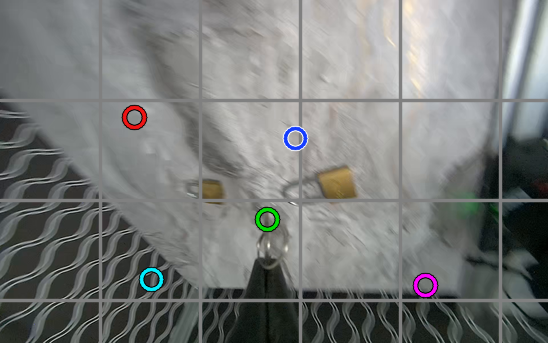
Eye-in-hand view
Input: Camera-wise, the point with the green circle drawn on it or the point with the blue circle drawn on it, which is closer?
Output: The point with the blue circle drawn on it.
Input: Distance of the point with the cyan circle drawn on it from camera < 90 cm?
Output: Yes.
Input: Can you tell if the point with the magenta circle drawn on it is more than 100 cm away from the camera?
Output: No.
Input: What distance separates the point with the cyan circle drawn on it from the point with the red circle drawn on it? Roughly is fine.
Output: 47 cm.
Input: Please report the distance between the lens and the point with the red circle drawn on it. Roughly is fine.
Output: 33 cm.
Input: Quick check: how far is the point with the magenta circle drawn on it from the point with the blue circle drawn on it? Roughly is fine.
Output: 41 cm.
